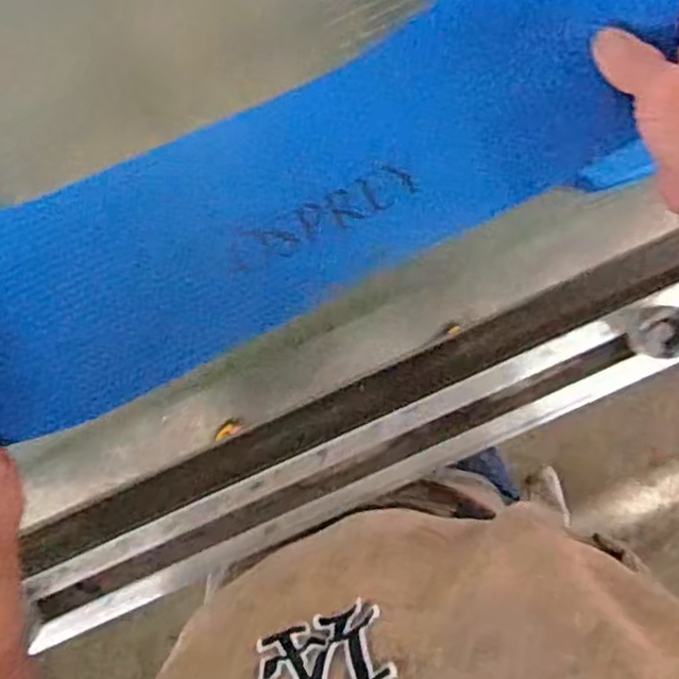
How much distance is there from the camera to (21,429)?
0.384 m

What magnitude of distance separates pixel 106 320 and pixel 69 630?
0.236m

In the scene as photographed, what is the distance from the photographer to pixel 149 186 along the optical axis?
0.414 metres

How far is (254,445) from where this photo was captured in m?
0.568

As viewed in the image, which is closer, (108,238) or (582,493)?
(108,238)

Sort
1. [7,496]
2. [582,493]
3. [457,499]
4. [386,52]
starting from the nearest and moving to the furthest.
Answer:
[7,496] < [386,52] < [457,499] < [582,493]

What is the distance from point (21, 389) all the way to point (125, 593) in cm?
20.1

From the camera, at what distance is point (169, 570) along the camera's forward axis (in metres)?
0.516

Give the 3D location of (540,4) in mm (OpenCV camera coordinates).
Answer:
(108, -182, 409)

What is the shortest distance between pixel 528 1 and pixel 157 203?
23.3 centimetres

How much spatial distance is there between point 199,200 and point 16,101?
0.772 feet

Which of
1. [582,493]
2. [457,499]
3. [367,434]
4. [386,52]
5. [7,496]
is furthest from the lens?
[582,493]

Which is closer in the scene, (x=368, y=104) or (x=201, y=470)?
(x=368, y=104)

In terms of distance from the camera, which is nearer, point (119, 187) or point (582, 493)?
point (119, 187)

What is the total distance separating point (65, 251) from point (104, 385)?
7.8cm

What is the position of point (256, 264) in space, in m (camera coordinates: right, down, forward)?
(-0.050, -0.045, 0.437)

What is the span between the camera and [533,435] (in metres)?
1.327

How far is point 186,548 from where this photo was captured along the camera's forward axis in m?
0.518

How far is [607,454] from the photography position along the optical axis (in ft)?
4.297

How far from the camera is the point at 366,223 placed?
1.465 feet

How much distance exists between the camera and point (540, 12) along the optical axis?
411 mm

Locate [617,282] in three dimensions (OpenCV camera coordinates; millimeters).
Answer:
(196, -42, 556)

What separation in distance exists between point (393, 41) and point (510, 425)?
26.9 cm
